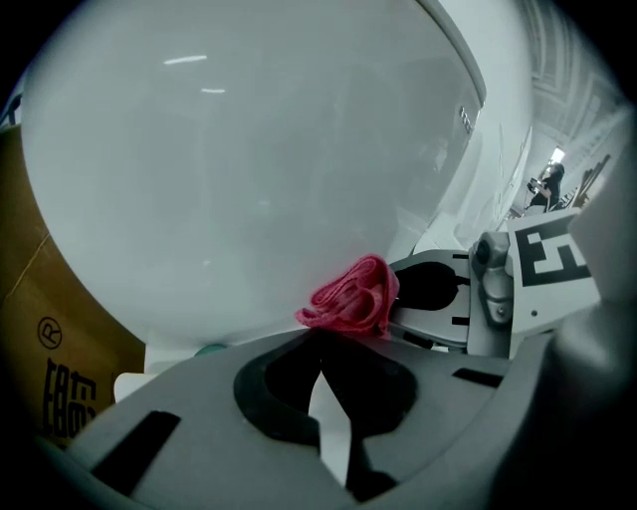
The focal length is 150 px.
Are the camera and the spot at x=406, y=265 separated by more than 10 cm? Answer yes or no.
yes

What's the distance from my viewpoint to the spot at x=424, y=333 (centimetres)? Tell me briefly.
The depth of the spot at x=424, y=333 is 9 cm.

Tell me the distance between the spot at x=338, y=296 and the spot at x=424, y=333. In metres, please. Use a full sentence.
The actual distance between the spot at x=338, y=296 and the spot at x=424, y=333 is close to 0.07 m.

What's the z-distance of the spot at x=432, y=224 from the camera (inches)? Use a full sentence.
The z-distance from the camera to the spot at x=432, y=224 is 23 in.

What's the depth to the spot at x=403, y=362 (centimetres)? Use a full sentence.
In camera coordinates, the spot at x=403, y=362 has a depth of 6 cm.

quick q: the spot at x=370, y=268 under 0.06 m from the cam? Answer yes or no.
no

